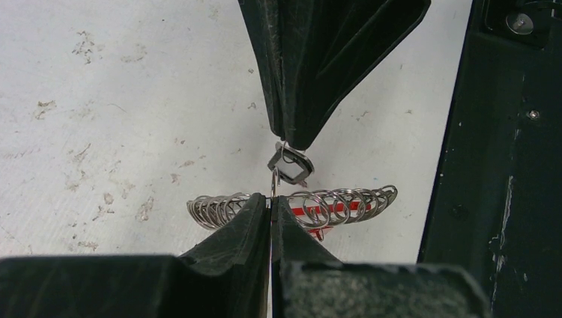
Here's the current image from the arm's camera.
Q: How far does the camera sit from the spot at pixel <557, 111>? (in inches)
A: 12.6 in.
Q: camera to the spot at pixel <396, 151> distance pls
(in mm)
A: 297 mm.
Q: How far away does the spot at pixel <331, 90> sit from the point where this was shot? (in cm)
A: 13.4 cm.
